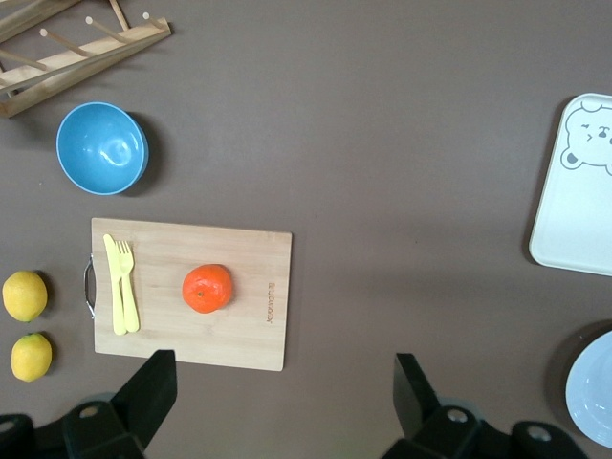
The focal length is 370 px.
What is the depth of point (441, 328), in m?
0.62
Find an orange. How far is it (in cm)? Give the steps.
Location: (207, 286)
Edge pixels: (184, 300), (231, 276)
Span in the image = sqrt((231 - 184)^2 + (300 - 276)^2) = 53 px
Physical span: about 7.8 cm
Depth = focal length * physical span / span in the image = 370 * 7.8 / 53 = 54.5 cm
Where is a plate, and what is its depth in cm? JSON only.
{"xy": [589, 380], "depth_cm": 60.6}
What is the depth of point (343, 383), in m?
0.64
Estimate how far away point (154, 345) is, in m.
0.63
